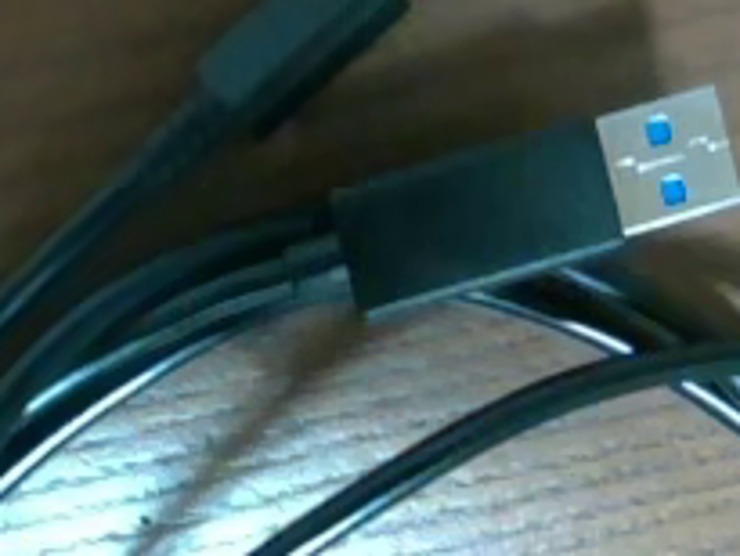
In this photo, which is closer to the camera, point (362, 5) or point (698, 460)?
point (362, 5)

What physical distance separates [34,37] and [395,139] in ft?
0.133

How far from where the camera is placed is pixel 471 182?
0.399 feet

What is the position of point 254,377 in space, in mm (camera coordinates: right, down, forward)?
(-13, 11, 134)

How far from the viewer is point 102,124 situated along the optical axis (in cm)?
12.6

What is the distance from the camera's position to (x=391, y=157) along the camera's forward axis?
133mm

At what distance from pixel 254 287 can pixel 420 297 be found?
0.69 inches

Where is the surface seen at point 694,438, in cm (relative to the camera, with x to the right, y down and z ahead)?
(3.7, 1.9, 14.6)

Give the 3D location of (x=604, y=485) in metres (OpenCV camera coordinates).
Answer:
(0.027, 0.025, 0.144)

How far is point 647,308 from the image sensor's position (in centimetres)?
13.8

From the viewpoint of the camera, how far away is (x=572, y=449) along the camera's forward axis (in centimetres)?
14.3

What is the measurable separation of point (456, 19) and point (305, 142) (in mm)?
20

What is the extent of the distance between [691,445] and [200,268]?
0.062 metres

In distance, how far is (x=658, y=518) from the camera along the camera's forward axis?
0.146 meters

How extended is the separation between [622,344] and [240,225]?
0.044 meters

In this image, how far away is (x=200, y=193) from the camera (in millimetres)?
129

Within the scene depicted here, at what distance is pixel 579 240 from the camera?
0.123m

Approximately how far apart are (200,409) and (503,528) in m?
0.039

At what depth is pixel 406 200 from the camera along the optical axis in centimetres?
12.1
